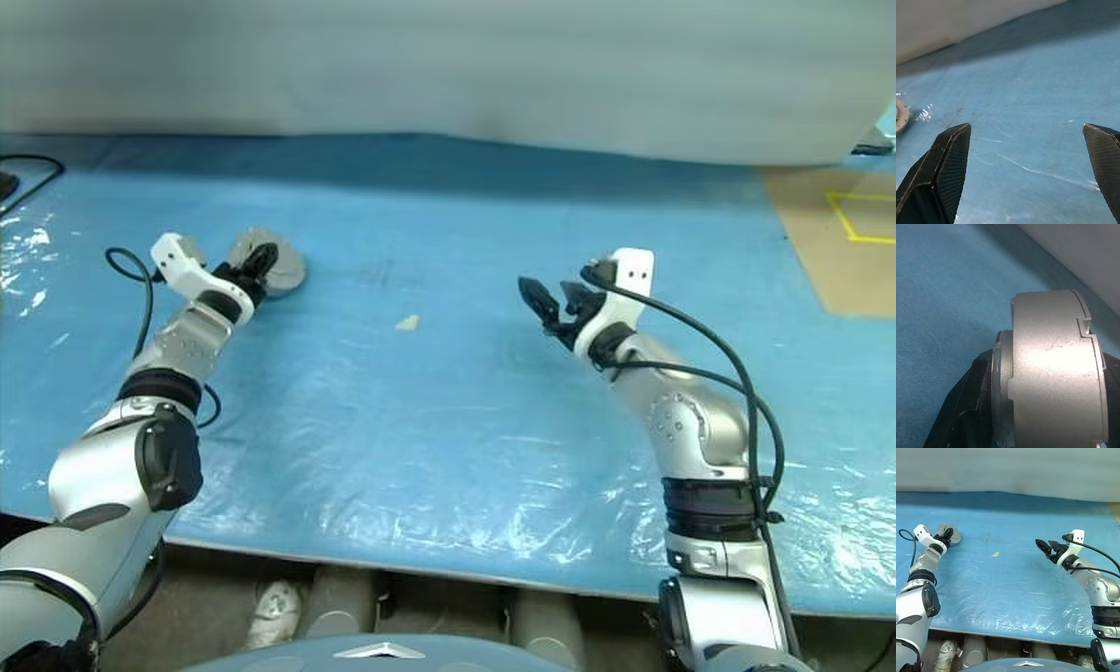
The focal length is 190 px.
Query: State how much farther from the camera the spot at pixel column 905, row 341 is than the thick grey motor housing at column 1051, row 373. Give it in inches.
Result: 2.3 inches
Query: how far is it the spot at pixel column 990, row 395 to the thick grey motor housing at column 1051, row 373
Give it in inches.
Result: 1.0 inches
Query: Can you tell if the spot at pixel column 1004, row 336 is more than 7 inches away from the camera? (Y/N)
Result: N
